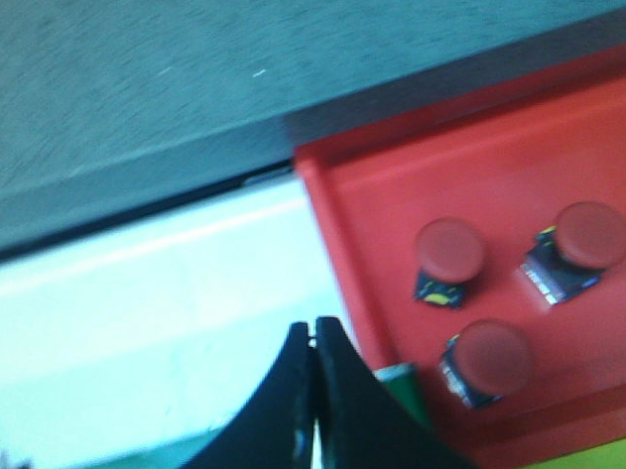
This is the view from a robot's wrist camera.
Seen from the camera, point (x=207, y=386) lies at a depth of 338 mm.
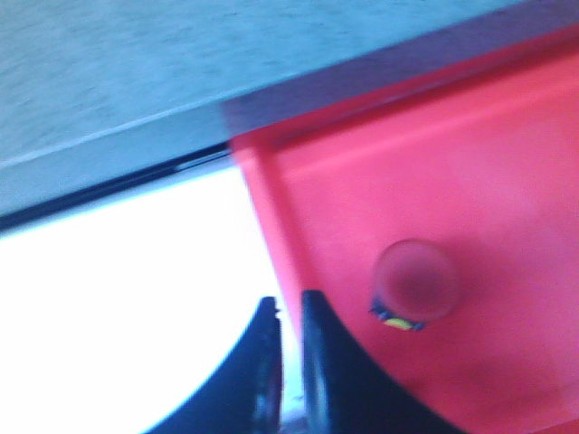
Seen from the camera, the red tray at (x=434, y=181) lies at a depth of 283 mm.
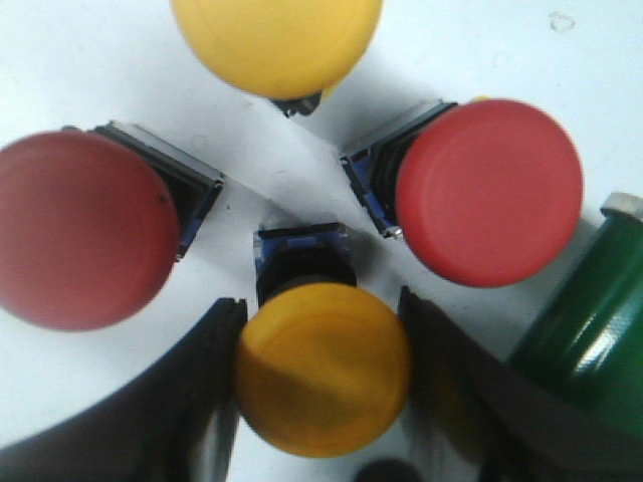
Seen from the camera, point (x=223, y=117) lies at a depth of 164 mm.
